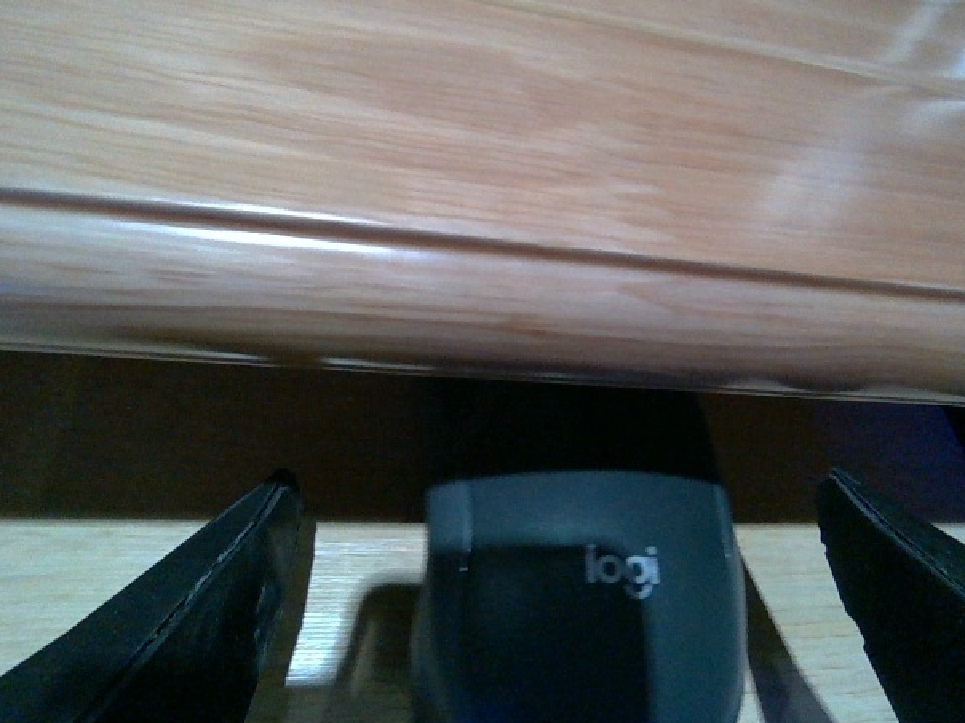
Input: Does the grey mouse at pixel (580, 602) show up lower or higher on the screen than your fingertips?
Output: Lower.
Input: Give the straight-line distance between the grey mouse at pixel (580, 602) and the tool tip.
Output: Approx. 17 mm.
